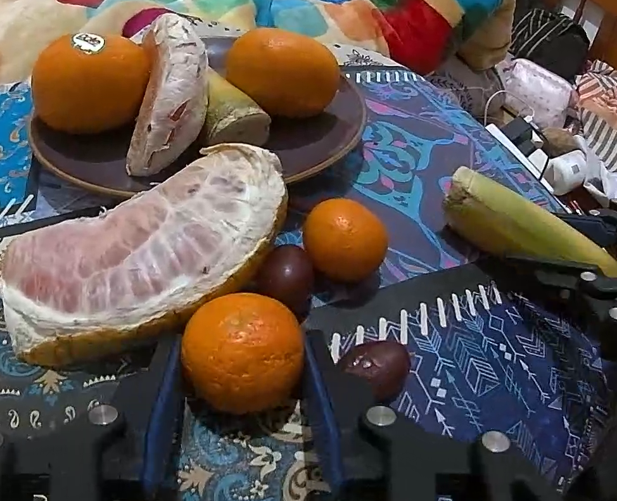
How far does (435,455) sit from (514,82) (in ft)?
3.274

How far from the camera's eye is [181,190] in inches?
5.06

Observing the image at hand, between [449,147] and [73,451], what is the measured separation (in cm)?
26.3

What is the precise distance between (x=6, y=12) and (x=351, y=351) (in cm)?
62.5

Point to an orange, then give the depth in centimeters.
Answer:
[243,351], 9.9 centimeters

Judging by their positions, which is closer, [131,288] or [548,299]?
[131,288]

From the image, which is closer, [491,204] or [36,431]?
[36,431]

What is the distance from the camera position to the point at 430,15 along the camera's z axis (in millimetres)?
546

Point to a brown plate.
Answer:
[306,155]

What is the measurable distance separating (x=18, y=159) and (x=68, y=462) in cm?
18.9

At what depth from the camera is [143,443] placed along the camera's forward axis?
0.068 m

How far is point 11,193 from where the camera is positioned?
153 mm

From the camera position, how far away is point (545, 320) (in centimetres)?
16.4

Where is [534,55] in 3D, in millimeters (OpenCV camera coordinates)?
(641, -513, 836)

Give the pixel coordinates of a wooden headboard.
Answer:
(591, 0)

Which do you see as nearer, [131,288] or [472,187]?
[131,288]

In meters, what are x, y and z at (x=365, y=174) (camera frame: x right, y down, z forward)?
(0.032, -0.041, 0.208)

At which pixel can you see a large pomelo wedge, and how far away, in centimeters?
(142, 266), 11.2 centimeters

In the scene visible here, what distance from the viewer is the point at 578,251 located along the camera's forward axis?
15.5 centimetres

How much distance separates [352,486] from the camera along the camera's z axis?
67mm

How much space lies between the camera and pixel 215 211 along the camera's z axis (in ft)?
0.410
